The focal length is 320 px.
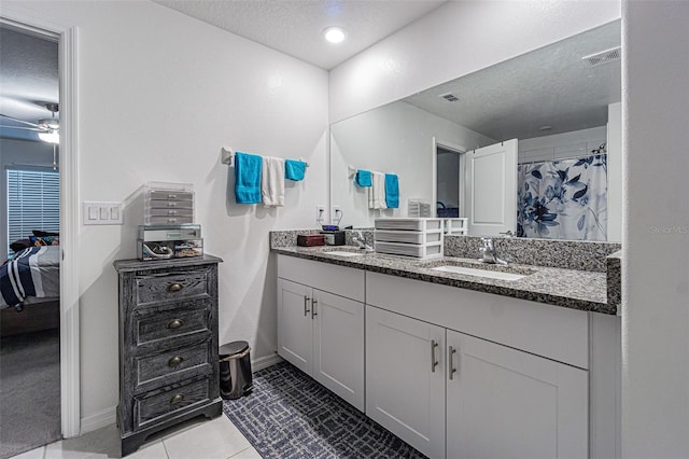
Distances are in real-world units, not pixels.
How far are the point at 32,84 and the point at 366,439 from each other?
4.31m

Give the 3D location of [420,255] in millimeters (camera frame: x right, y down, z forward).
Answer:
(438, 152, 1832)

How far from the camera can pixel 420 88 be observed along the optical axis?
6.81 ft

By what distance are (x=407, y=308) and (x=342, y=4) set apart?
1.82m

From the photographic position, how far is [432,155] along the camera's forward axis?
2.12 metres

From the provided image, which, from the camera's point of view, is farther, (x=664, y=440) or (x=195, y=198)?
(x=195, y=198)

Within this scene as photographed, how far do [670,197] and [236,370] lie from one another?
2147mm

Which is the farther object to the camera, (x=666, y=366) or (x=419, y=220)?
(x=419, y=220)

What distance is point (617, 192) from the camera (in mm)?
1381

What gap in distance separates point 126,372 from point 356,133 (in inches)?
85.0

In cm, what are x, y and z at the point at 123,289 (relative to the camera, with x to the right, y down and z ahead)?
(-108, 29, 155)

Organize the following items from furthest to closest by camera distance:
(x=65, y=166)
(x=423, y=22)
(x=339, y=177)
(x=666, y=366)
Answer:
(x=339, y=177)
(x=423, y=22)
(x=65, y=166)
(x=666, y=366)

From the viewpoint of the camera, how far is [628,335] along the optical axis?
72 centimetres

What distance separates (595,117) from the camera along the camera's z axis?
1.43m

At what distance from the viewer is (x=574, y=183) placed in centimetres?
152

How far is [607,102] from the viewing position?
139 centimetres

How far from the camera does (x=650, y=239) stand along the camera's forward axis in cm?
70

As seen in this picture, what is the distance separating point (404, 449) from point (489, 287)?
968 mm

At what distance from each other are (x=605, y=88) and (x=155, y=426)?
2.67 m

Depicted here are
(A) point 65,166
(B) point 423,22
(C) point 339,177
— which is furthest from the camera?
(C) point 339,177

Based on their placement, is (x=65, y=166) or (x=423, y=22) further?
(x=423, y=22)

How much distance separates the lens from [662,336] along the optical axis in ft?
2.22

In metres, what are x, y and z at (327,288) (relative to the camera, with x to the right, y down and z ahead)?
(-0.10, 0.36, 1.95)
